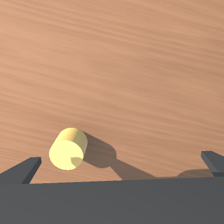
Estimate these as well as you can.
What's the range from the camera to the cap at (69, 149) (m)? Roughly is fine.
roughly 0.14m

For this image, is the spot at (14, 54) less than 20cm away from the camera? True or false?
true

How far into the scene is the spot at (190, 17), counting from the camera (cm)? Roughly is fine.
roughly 13cm

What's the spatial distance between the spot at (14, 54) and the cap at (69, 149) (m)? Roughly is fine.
roughly 0.07m

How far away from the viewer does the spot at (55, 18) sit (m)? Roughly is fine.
roughly 0.13m

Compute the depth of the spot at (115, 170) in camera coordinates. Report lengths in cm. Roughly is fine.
roughly 17cm

